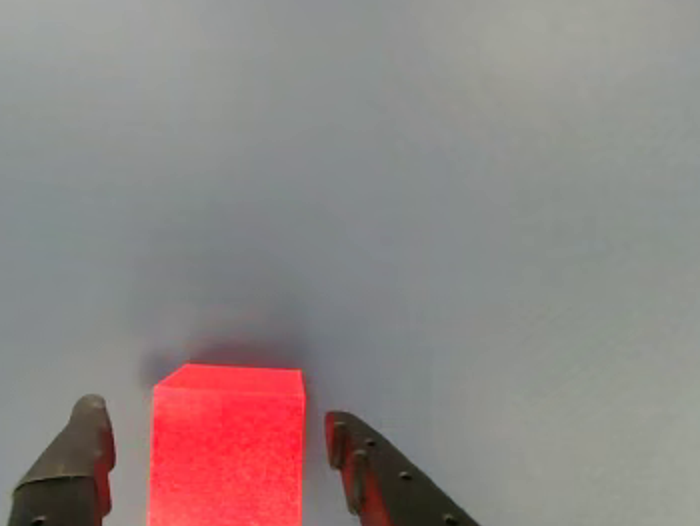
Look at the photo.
Input: Could you work out the distance between pixel <675, 189> and the red cube near <229, 465> in centimetres? Tell me briefly.
Output: My estimate is 15.8 centimetres.
Input: Does the red cube near <229, 465> fall at a range of less than 24 centimetres from the camera?
Output: yes
Input: What is the distance between pixel <601, 221> and pixel <573, 467>, measured point to point in centimetres? Tell me briefly.
Output: Close to 7.8 centimetres.
Input: I'd like the distance from the camera to pixel <155, 251>. (in centimetres) Tell me briefly.
Output: Estimated at 15.0 centimetres.
Input: Between pixel <553, 501> and pixel <605, 151>, what's the distance in centimetres? Tell me briefly.
Output: 11.1 centimetres
Input: Distance of pixel <605, 151> from camera < 40 centimetres?
Output: yes
Input: Check whether the distance from the camera to pixel <553, 501> exceeds 27 centimetres.
Output: no
Input: What's the depth to pixel <601, 221> in centimetres? Tell me briefly.
Output: Estimated at 17.4 centimetres.
